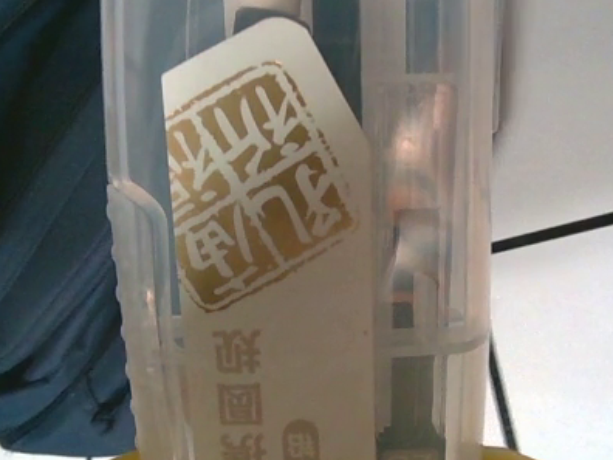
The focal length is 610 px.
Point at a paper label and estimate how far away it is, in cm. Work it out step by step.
Position in the image: (268, 152)
Opposite edges: (185, 329), (372, 314)
Apparent size = √((372 − 185)² + (329 − 314)²) = 188 px
Real size ≈ 2.1 cm
Distance = focal length × real size / apparent size = 610 × 2.1 / 188 = 6.8 cm
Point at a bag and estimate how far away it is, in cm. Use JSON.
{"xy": [14, 322], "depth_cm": 21.8}
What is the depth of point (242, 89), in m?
0.064
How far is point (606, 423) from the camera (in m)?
0.192
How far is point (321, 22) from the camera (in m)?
0.065
